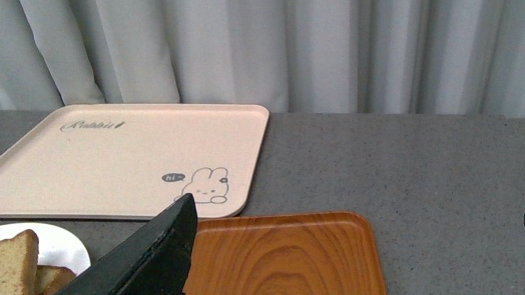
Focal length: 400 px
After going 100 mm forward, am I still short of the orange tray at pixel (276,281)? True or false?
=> True
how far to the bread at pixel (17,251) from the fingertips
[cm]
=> 40.3 cm.
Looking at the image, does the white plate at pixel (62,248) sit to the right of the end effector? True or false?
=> False
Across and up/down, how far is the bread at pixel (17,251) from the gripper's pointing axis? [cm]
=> You'd move 28.7 cm left and 22.3 cm down.
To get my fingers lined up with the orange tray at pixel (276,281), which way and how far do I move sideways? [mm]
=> Should be 54 mm left.
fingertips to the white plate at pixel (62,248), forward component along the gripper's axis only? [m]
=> 0.212 m in the pointing direction.
